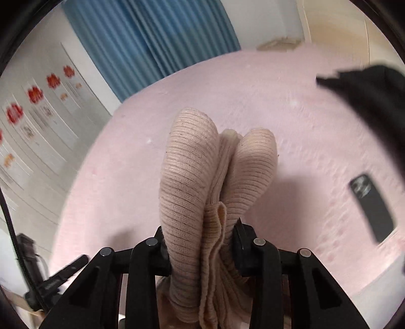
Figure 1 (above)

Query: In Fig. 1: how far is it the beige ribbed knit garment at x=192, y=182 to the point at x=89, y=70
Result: roughly 2699 mm
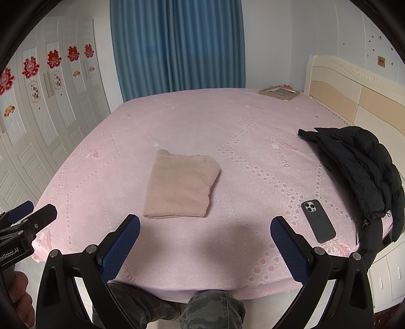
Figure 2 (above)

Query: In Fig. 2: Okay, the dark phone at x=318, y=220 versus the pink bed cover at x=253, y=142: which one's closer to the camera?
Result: the dark phone
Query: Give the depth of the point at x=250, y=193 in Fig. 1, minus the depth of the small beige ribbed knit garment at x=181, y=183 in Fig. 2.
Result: -336 mm
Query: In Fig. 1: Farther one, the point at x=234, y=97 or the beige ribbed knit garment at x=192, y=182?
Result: the point at x=234, y=97
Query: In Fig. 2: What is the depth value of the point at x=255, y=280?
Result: roughly 268 mm
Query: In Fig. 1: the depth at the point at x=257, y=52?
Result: roughly 904 mm
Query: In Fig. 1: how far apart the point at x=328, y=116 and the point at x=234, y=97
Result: roughly 342 mm
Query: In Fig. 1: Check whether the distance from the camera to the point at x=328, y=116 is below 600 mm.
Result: yes
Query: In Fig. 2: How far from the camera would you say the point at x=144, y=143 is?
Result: roughly 726 mm
